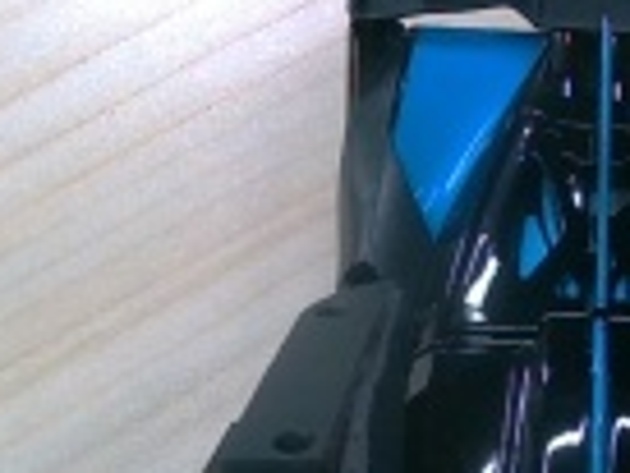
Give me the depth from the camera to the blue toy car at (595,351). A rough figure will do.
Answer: 9 centimetres
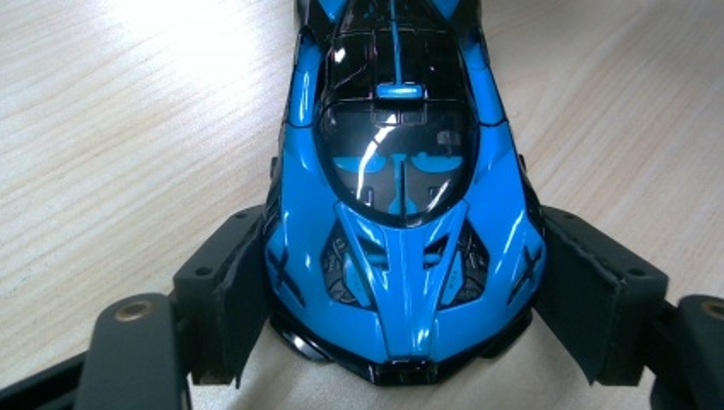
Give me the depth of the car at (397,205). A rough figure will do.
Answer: 8 centimetres
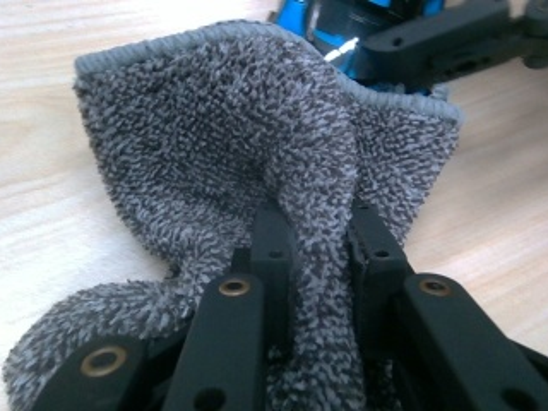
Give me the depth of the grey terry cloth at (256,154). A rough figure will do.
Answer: 9 centimetres
